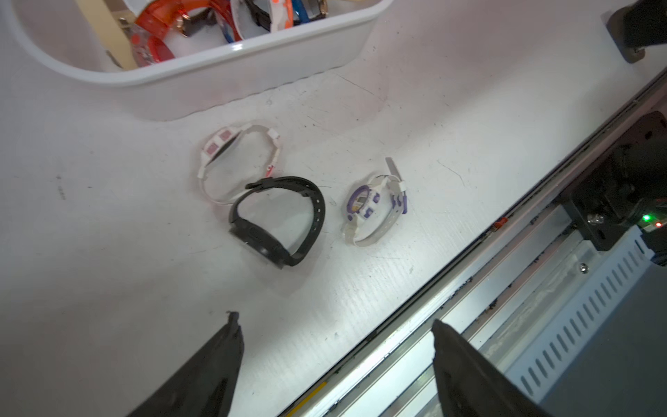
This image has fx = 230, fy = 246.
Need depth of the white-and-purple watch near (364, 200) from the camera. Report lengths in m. Around 0.181 metres.
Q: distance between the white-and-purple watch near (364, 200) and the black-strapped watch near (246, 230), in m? approx 0.088 metres
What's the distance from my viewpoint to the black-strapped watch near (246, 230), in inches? About 5.7 inches.
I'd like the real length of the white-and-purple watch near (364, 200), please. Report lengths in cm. That's around 6.7 centimetres.
